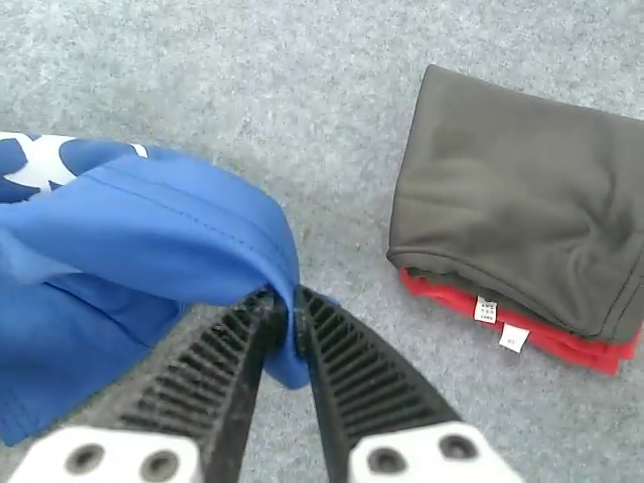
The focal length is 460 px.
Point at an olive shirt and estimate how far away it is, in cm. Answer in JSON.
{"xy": [512, 190], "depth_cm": 28.6}
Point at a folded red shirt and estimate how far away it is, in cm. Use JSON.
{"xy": [565, 347], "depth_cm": 29.9}
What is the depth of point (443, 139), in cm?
30.1
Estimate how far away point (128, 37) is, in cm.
33.1
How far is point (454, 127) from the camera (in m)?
0.30
